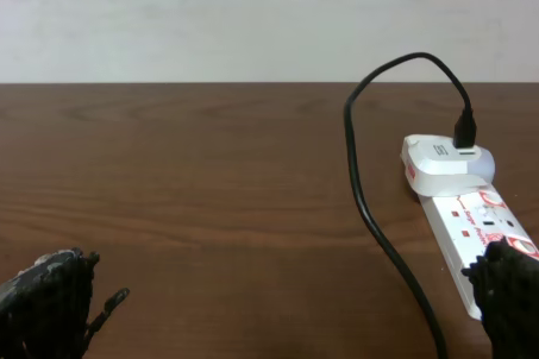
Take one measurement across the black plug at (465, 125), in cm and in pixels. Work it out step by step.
True size ≈ 3.5 cm
Endpoints: (463, 148), (468, 108)
Size in pixels = √((468 − 463)² + (148 − 108)²) = 40 px
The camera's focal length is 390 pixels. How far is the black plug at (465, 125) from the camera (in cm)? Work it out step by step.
Depth = focal length × true size / size in pixels = 390 × 3.5 / 40 = 34.1 cm
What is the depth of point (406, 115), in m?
0.512
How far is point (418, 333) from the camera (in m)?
0.255
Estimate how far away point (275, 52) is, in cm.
60.5
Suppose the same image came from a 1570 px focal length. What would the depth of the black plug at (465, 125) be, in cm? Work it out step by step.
Depth = focal length × true size / size in pixels = 1570 × 3.5 / 40 = 137.4 cm
